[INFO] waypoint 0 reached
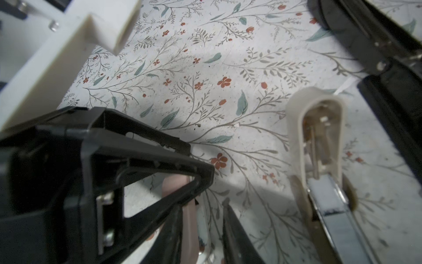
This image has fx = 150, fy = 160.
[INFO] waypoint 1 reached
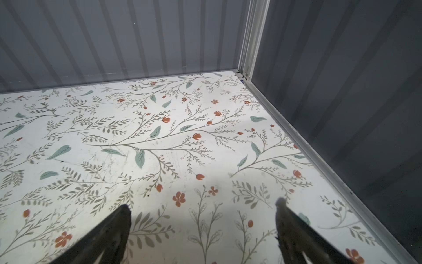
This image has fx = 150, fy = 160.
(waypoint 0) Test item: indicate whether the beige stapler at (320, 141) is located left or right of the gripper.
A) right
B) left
A) right
